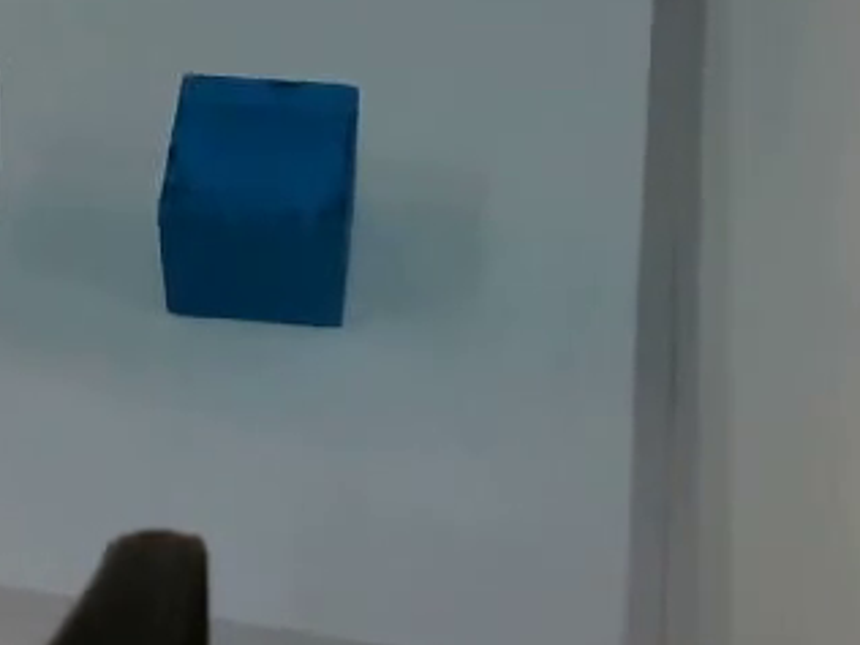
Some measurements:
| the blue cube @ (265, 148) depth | 445 millimetres |
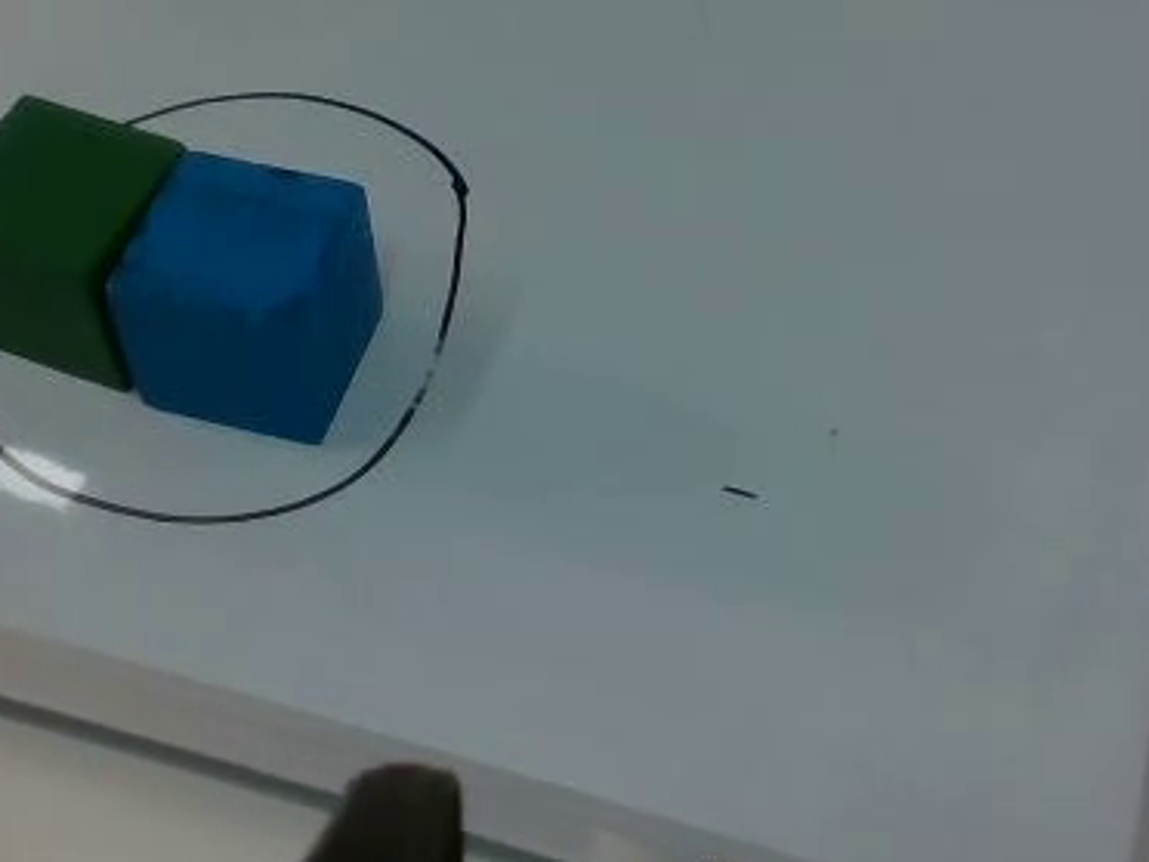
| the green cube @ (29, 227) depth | 470 millimetres |
